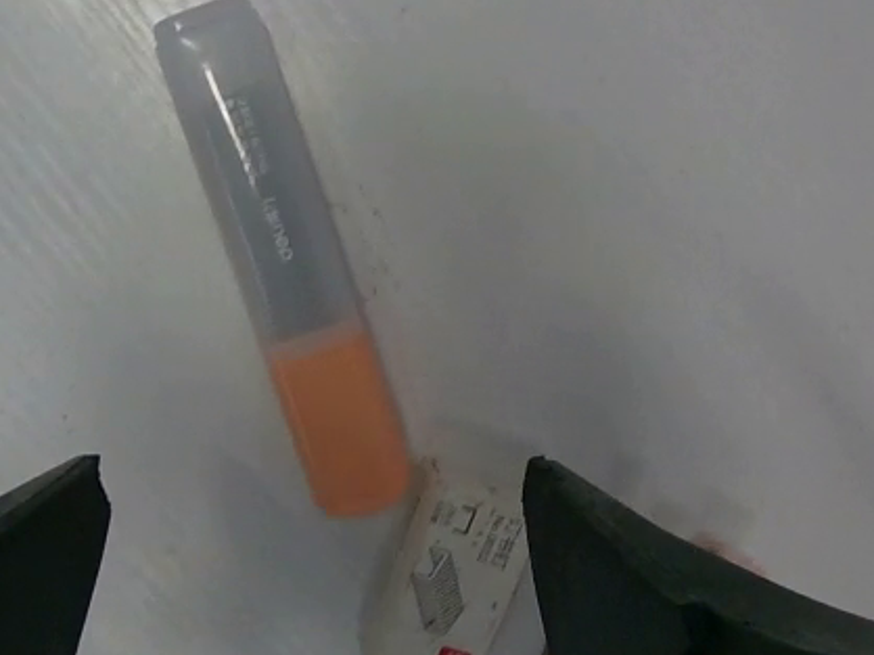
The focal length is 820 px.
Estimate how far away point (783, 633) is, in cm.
7.1
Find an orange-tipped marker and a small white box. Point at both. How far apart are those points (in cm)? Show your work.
Orange-tipped marker: at (289, 323), depth ≈ 18.2 cm
Small white box: at (448, 584), depth ≈ 20.0 cm
Difference in the image plane ≈ 7.3 cm
Depth difference = 20.0 - 18.2 = 1.8 cm
Distance = √(difference in the image plane² + depth difference²) = √(7.3² + 1.8²) = 7.5 cm
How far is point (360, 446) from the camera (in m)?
0.188
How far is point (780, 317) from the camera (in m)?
0.202
